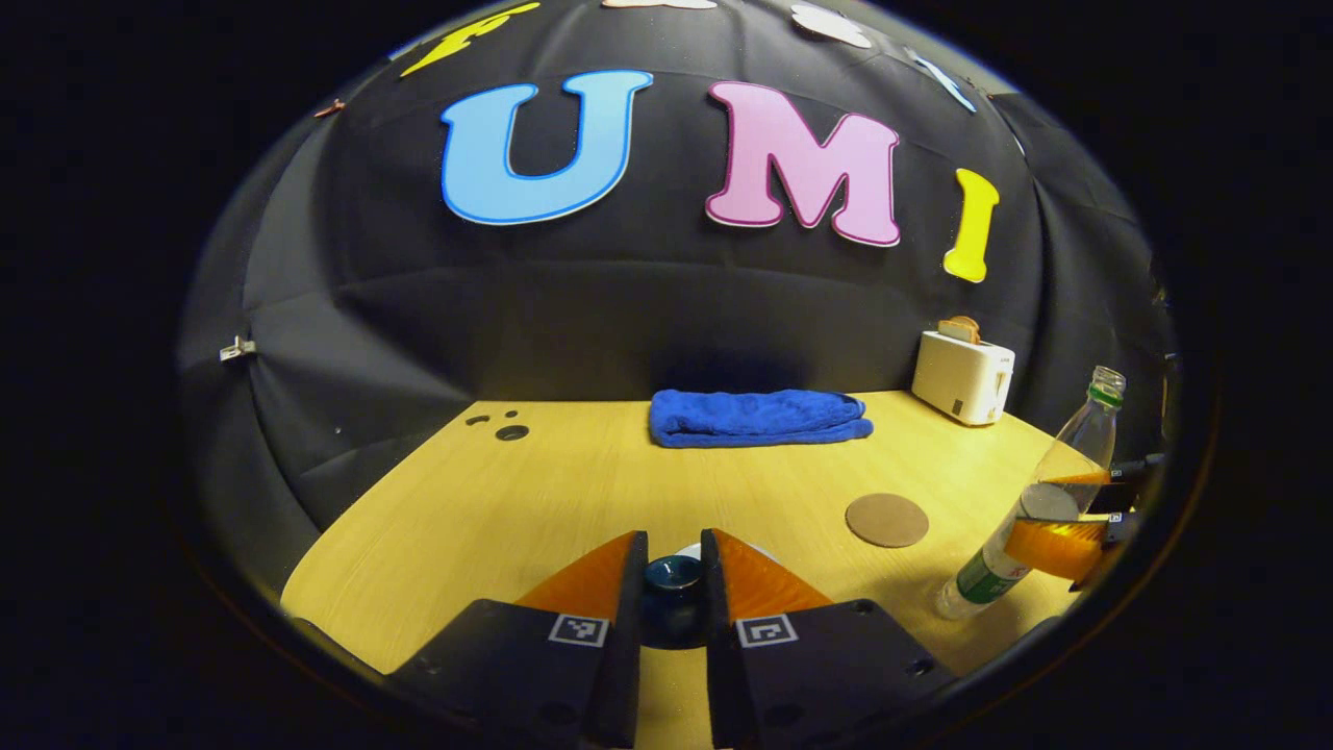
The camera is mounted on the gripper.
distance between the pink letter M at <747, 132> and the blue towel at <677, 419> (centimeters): 52.2
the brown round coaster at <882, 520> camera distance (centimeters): 27.7
